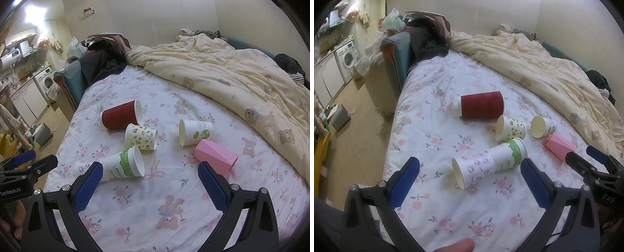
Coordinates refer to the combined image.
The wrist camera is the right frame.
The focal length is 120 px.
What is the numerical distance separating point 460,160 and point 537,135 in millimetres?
261

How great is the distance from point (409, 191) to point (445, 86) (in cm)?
37.8

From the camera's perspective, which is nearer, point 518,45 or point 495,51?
point 495,51

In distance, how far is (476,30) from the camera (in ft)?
3.664

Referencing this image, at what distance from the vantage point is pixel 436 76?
0.473m

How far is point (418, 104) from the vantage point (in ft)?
1.155

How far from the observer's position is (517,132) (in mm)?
285

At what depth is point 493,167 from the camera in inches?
8.68

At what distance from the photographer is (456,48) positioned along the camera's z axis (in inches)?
29.57

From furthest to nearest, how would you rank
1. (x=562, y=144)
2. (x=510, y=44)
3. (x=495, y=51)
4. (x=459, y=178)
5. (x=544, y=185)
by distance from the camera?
(x=510, y=44) > (x=495, y=51) > (x=562, y=144) > (x=459, y=178) > (x=544, y=185)

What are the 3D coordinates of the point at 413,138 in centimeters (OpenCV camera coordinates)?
(-14.1, 3.6, 27.4)

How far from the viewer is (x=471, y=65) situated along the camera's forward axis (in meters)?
0.607

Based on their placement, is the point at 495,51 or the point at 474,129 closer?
the point at 474,129

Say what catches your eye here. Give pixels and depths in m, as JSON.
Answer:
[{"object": "bed", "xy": [434, 116], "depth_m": 0.342}, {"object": "pink-striped cup", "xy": [475, 170], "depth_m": 0.202}]

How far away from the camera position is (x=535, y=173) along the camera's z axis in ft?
0.265

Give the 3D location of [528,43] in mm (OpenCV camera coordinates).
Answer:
(554, -771, 848)

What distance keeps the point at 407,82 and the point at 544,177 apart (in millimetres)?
508

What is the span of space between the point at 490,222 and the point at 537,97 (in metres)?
0.511
